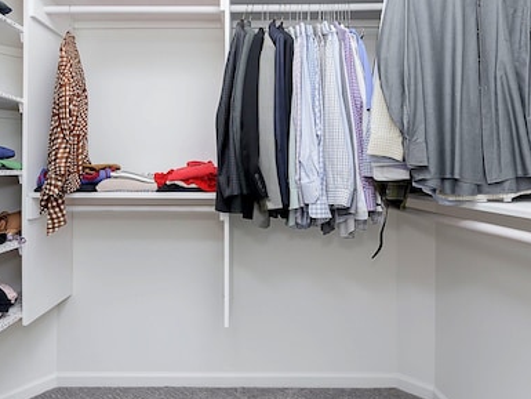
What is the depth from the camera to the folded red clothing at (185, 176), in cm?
175.8
